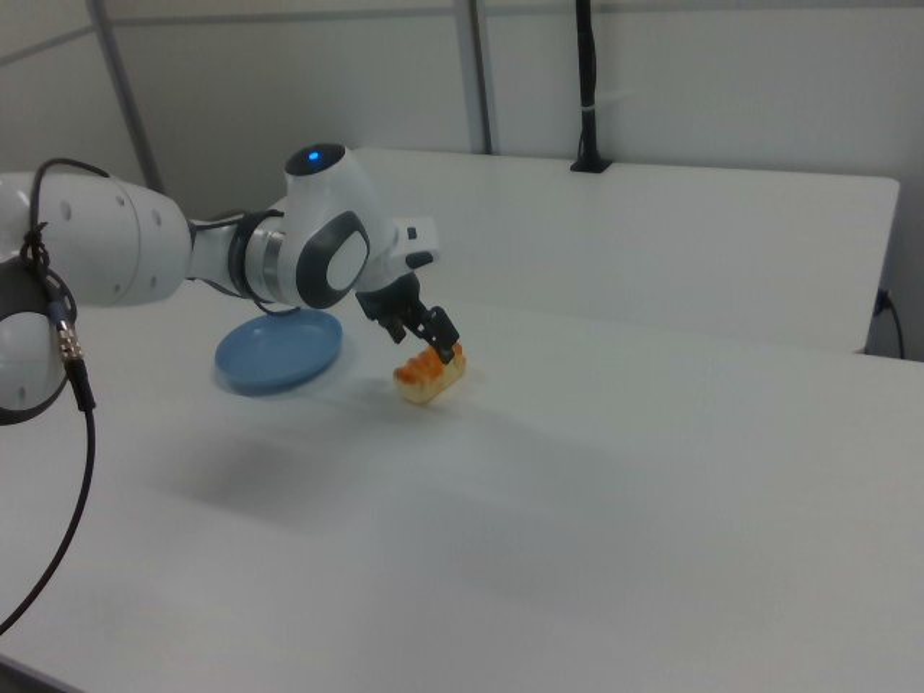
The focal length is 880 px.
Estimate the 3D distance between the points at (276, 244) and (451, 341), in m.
0.287
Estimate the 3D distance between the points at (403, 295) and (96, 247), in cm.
45.2
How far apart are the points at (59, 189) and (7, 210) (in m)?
0.045
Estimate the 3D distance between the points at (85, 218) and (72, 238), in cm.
2.0
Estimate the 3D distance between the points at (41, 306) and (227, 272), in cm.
36.8
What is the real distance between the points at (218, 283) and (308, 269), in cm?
12.7
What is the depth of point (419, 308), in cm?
111.7
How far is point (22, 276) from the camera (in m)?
0.614
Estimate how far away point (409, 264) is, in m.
1.046
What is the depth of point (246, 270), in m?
0.954
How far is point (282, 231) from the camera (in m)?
0.935
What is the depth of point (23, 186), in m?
0.661
